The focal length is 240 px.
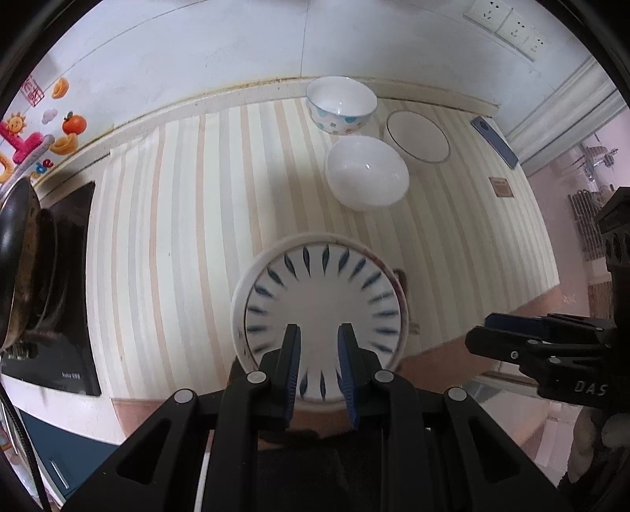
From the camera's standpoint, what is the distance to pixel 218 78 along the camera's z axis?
0.953ft

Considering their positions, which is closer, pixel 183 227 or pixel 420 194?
pixel 183 227

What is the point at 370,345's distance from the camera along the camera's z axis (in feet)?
0.919

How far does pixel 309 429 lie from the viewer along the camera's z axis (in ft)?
0.900

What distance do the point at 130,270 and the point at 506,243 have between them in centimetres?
66.3

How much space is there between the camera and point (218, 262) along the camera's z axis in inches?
12.07

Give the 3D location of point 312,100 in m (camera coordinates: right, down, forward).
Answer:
(-0.007, -0.282, 0.336)

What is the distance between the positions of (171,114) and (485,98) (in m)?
0.726

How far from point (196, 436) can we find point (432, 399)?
3.08 inches

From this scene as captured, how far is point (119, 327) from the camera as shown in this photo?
0.886ft

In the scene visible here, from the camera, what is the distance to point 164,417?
0.174ft

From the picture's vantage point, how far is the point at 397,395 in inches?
2.58

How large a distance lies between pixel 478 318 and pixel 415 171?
273mm

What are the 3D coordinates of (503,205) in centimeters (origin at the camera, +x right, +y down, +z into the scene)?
(39.6, -13.3, 38.6)

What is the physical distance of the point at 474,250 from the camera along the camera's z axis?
35.5cm

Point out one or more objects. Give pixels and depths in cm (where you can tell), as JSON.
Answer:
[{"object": "black cooktop", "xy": [71, 315]}, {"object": "plain white bowl", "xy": [365, 177], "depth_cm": 35.5}, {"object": "dark pan", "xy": [17, 256]}, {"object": "larger white plate", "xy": [240, 310], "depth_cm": 25.4}, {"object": "dotted bowl", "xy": [340, 104], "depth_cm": 35.8}]

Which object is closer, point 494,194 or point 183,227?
point 183,227

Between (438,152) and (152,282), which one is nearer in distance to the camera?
(152,282)
